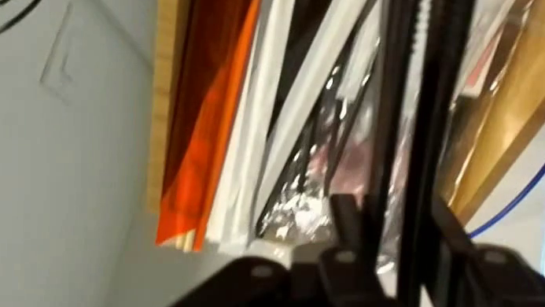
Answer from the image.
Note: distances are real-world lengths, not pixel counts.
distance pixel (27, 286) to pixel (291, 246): 57.8 centimeters.
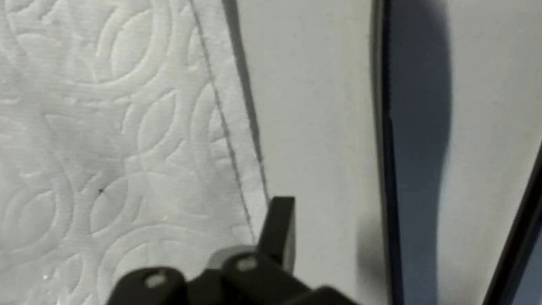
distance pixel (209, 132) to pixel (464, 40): 9.5 centimeters.
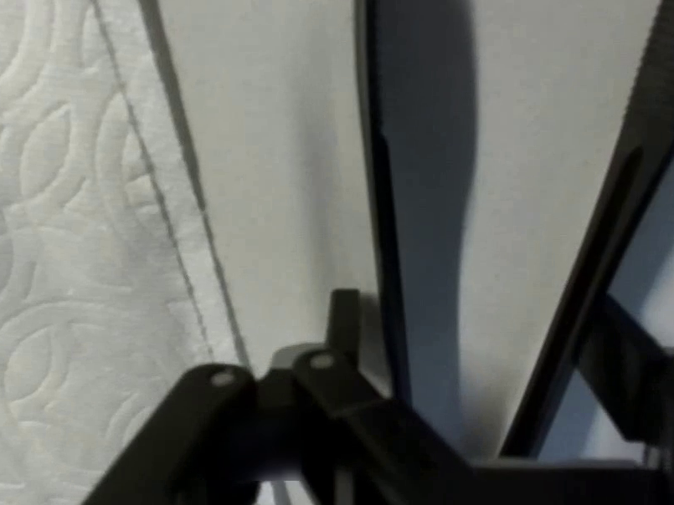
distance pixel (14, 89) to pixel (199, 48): 4.4 centimeters.
